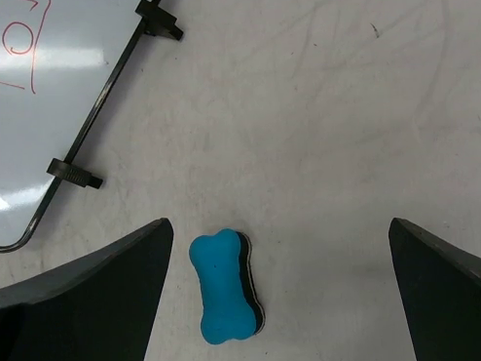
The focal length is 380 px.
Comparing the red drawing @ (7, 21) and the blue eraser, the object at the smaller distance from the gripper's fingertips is the blue eraser.
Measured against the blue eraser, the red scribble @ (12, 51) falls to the left in the image.
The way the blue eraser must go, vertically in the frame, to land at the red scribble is up.
